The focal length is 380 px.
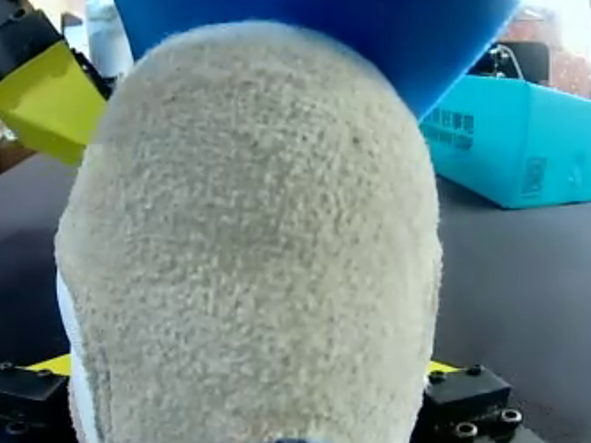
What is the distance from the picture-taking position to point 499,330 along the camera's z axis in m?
0.183

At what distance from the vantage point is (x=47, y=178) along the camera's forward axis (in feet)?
1.417

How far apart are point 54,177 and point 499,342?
1.751ft

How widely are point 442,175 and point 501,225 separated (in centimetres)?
17.0

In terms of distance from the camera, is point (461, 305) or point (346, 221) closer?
point (346, 221)

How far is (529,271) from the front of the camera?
0.246 m

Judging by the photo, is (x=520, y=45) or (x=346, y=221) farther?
(x=520, y=45)

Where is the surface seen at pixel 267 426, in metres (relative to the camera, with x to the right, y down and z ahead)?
(-0.003, 0.025, 0.040)

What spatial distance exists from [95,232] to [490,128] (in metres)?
0.443

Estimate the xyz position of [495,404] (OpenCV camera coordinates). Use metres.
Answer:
(0.049, 0.043, 0.072)

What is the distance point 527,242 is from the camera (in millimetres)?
294

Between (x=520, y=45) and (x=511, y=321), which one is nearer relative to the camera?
(x=511, y=321)

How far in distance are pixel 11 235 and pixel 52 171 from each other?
24.8 centimetres

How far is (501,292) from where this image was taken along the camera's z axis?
8.63 inches

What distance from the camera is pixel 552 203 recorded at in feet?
1.301

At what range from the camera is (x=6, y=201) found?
0.337 m

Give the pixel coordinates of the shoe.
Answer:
[255,237]

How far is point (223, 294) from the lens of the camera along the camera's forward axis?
0.042m
